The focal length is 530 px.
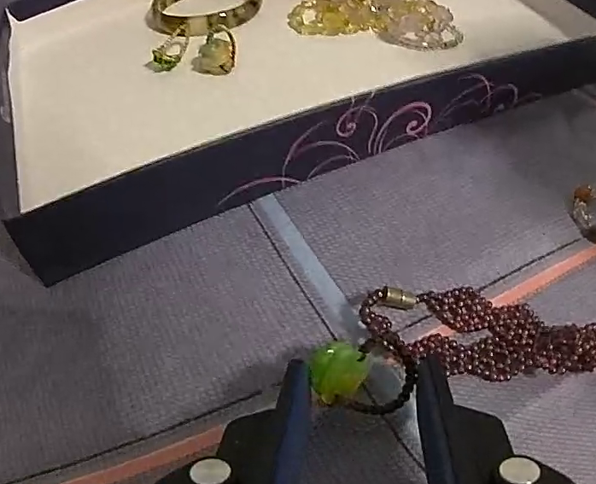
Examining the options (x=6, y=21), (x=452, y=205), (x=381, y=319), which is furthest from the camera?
(x=6, y=21)

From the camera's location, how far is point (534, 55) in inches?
7.49

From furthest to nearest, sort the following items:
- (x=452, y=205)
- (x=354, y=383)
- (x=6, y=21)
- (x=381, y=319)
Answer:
1. (x=6, y=21)
2. (x=452, y=205)
3. (x=381, y=319)
4. (x=354, y=383)

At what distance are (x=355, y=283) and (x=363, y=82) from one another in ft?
0.351

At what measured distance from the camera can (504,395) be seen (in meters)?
0.130

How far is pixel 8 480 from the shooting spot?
0.386ft

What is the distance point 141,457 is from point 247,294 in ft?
0.189

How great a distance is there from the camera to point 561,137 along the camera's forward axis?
19.9 cm

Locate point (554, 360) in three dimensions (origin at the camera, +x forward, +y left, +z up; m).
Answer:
(0.135, -0.073, -0.035)

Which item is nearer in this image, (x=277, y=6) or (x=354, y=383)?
(x=354, y=383)

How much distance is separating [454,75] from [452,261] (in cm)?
7.0

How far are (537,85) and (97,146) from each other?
190 mm

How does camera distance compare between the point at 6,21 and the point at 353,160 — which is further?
the point at 6,21

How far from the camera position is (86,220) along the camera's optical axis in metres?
0.150

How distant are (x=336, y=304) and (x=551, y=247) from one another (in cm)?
7.6

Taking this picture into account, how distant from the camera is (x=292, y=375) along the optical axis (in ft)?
0.368

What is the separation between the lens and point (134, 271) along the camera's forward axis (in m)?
0.163

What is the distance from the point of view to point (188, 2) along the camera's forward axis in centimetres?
27.9

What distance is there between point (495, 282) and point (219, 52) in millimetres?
153

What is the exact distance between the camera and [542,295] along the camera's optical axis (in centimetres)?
15.0

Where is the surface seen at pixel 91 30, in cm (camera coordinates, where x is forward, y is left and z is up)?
(26.4, 11.9, 11.8)

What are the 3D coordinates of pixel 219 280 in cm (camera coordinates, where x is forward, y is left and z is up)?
(16.0, 2.4, -1.2)

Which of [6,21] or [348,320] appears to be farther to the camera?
[6,21]
